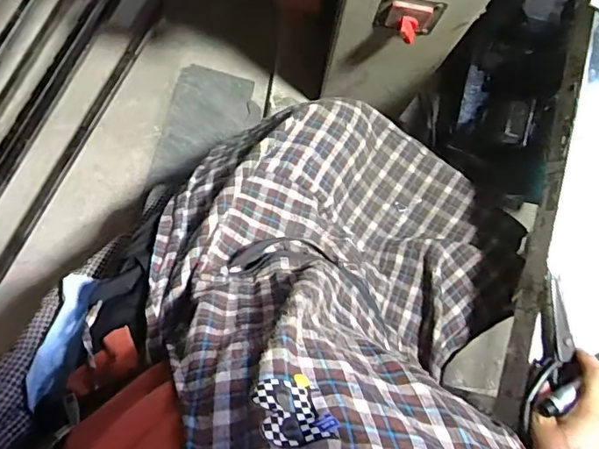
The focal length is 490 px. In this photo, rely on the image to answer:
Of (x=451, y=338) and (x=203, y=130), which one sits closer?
(x=451, y=338)

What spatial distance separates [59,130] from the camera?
3.957 feet

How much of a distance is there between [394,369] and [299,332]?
0.263 feet

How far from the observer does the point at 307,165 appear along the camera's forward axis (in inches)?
25.12

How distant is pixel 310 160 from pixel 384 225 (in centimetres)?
15.9

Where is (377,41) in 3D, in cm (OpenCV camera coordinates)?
(13.6, -31.8, 85.9)

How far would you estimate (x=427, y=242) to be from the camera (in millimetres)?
669

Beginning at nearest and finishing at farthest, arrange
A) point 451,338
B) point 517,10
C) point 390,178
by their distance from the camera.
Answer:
point 451,338 < point 390,178 < point 517,10

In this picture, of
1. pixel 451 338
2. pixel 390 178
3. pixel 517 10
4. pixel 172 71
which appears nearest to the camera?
pixel 451 338

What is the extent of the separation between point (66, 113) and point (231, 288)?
95.4cm

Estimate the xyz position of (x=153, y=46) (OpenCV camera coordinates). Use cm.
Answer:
(-34.9, -42.6, 119.0)

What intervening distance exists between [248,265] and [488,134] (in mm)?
737

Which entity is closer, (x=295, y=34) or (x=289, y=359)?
(x=289, y=359)

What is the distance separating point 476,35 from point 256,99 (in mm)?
541

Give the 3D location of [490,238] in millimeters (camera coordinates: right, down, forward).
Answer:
(256, 18, 659)

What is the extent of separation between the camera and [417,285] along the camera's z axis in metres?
0.652

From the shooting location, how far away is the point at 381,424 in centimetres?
29.7

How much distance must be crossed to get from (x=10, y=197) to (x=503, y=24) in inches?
48.45

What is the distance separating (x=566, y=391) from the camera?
0.487 metres

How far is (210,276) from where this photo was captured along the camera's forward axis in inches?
18.96

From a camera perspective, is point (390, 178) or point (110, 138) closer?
point (390, 178)

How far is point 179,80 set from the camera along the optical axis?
1248mm

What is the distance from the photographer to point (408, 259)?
67.4 cm
